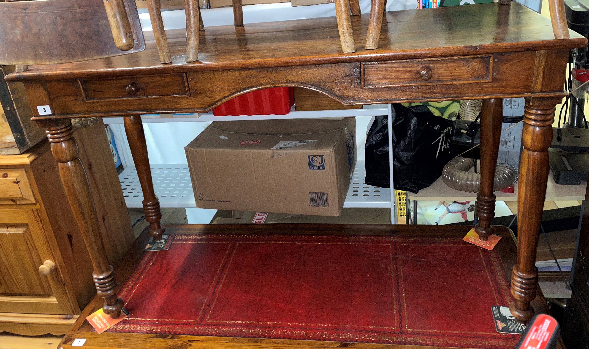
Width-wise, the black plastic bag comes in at 0.4 meters.
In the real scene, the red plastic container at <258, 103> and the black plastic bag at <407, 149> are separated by 0.6 meters, point to point.
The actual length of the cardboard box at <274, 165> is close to 0.6 meters.
